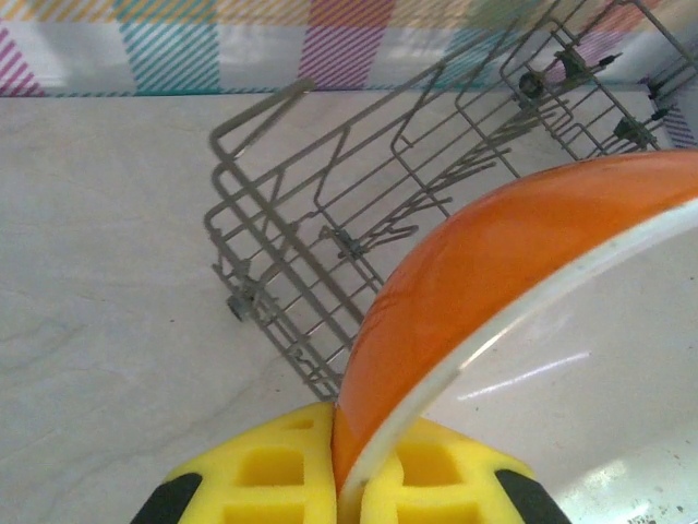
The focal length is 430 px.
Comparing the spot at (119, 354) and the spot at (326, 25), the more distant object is the spot at (326, 25).
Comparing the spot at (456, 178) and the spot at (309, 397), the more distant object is the spot at (456, 178).
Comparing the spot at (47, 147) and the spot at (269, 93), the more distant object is the spot at (269, 93).
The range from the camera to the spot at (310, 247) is 0.435 meters.
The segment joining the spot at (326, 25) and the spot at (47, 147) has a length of 0.299 meters.
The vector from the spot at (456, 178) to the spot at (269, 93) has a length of 0.238 meters.
